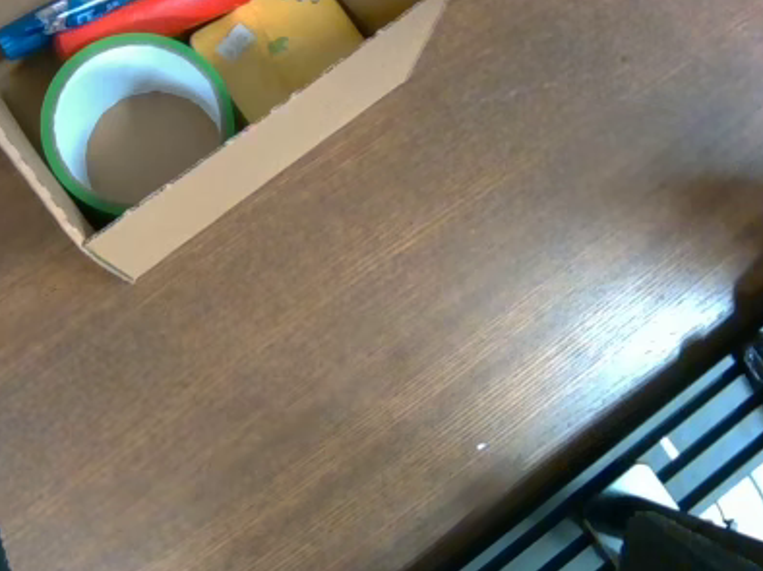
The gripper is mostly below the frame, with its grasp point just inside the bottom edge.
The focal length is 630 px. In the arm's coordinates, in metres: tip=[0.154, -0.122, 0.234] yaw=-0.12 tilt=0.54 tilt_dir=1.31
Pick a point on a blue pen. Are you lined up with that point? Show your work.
Blue pen: at (24, 35)
Spot straight below the gripper: (280, 419)
Offset right in the image ≈ -0.130 m
Offset up in the image ≈ 0.189 m
Image right, in the arm's axes = (cos(yaw), sin(yaw)) = (cos(-0.12), sin(-0.12)) = (0.993, -0.120)
Image up, in the arm's axes = (-sin(yaw), cos(yaw)) = (0.120, 0.993)
Move = offset right · image right + offset up · image up = -0.130 · (0.993, -0.120) + 0.189 · (0.120, 0.993) = (-0.106, 0.203) m
New position = tip + move = (0.154, -0.122) + (-0.106, 0.203) = (0.048, 0.081) m
Length of the move = √((-0.106)² + 0.203²) = 0.229 m
Lined up (within 0.02 m)? 0.229 ≥ 0.02, so no
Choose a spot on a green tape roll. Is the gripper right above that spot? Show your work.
Green tape roll: at (136, 62)
Spot straight below the gripper: (280, 419)
Offset right in the image ≈ -0.075 m
Offset up in the image ≈ 0.179 m
Image right, in the arm's axes = (cos(yaw), sin(yaw)) = (cos(-0.12), sin(-0.12)) = (0.993, -0.120)
Image up, in the arm's axes = (-sin(yaw), cos(yaw)) = (0.120, 0.993)
Move = offset right · image right + offset up · image up = -0.075 · (0.993, -0.120) + 0.179 · (0.120, 0.993) = (-0.053, 0.187) m
New position = tip + move = (0.154, -0.122) + (-0.053, 0.187) = (0.101, 0.065) m
Length of the move = √((-0.053)² + 0.187²) = 0.194 m
Lined up (within 0.02 m)? 0.194 ≥ 0.02, so no
